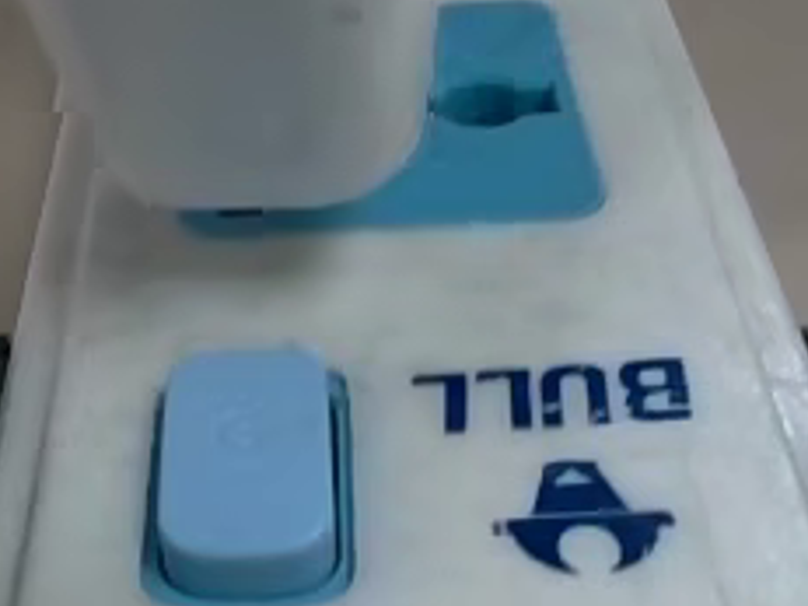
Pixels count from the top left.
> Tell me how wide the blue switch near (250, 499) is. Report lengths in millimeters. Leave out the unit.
11
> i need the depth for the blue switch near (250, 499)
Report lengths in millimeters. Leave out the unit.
84
